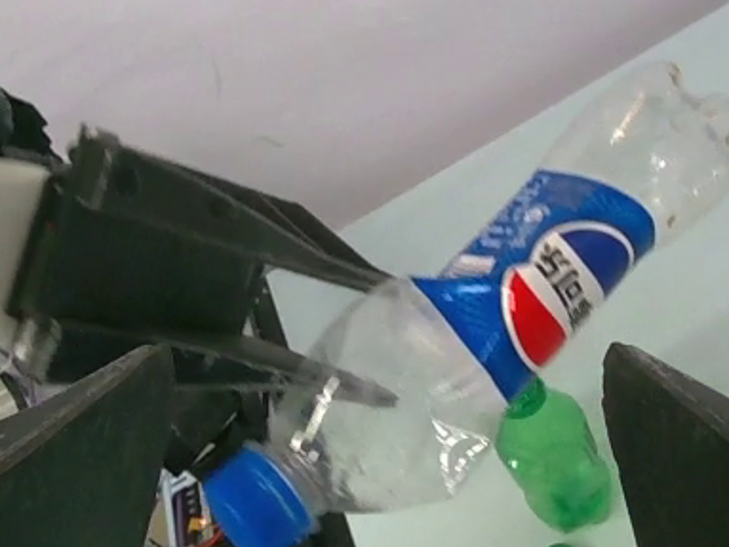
Q1. What distance separates the blue label near (537, 309) from the camera? I need it in centimeters.
A1. The camera depth at the blue label near (537, 309) is 23.5 cm.

Q2. Quick one: depth of the spot at (509, 492)? I need it in centimeters.
A2. The spot at (509, 492) lies at roughly 56.9 cm from the camera.

Q3. Does the gap between the lens and the open green bottle near (556, 462) exceed 30 cm? Return a boolean.
A3. True

Q4. Distance, the open green bottle near (556, 462) to the blue label near (537, 309)? I need it in centimeters.
A4. In the real scene, the open green bottle near (556, 462) and the blue label near (537, 309) are separated by 26.0 cm, point to point.

